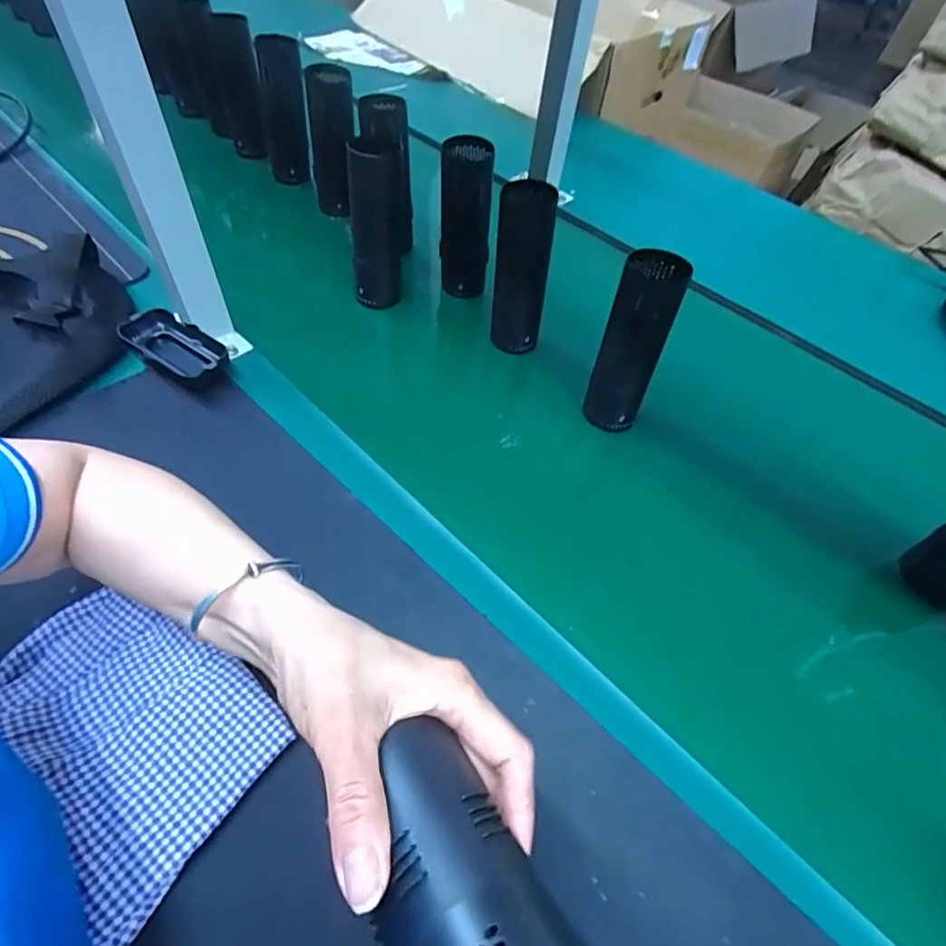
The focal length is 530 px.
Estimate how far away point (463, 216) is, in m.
0.575
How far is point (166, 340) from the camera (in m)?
0.505
